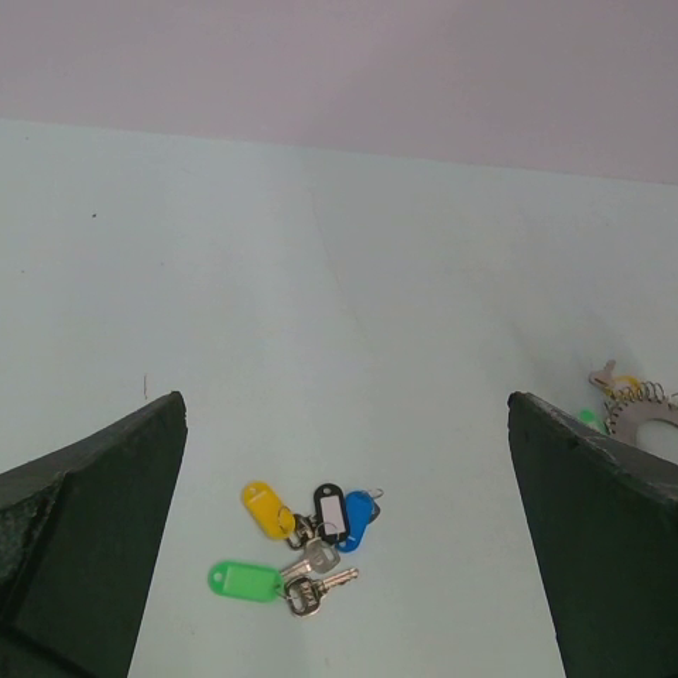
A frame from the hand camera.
Operator: How distant is the blue tag at column 360, row 504 from the green-tagged key at column 230, row 578?
Robot: 10.6 cm
Operator: how long the green-tagged key at column 230, row 578 in real life
Robot: 4.8 cm
Operator: As seen in the photo, which lies farther from the camera: the blue tag at column 360, row 504 or the green-tagged key at column 230, row 578?
Robot: The blue tag
Operator: What's the depth to the yellow-tagged key at column 263, row 502?
Robot: 39.3 cm
